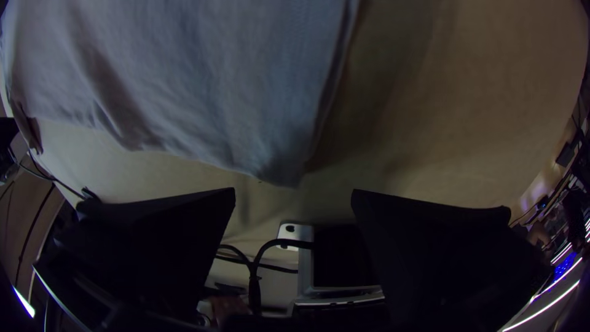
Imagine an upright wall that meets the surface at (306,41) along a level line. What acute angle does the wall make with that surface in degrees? 89
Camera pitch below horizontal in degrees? 45
